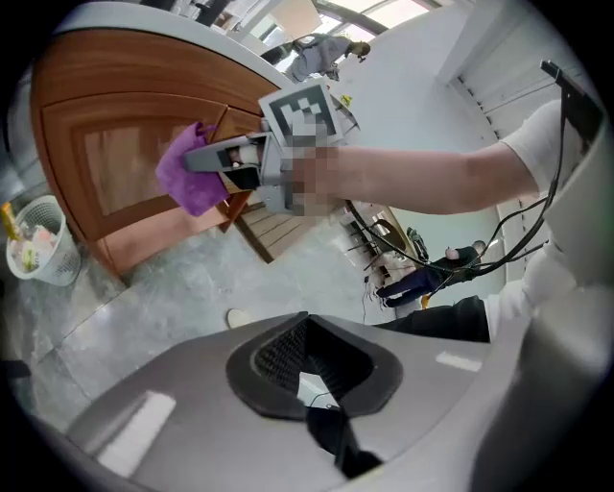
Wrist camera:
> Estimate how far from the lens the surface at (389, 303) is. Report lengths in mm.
1927
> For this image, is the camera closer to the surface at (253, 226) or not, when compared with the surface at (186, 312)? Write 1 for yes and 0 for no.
0
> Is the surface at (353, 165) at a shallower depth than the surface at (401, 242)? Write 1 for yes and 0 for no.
1
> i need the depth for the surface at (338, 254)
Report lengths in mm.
1785
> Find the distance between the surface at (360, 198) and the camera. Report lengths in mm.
191
